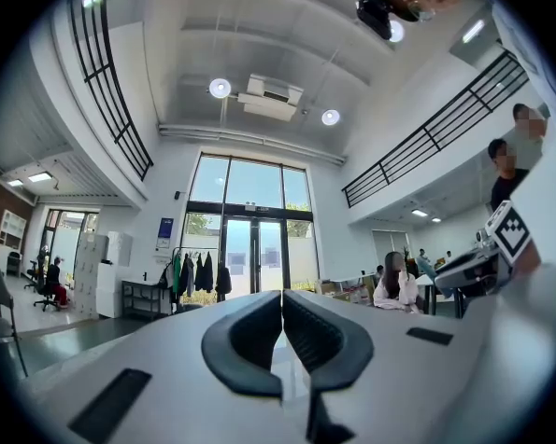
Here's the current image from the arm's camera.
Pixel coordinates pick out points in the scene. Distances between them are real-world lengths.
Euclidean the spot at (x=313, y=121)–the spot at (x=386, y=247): 5.2 meters.
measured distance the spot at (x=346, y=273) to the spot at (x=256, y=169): 3.9 meters.
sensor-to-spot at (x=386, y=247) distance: 4.5 meters.
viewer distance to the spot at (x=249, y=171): 3.9 meters.
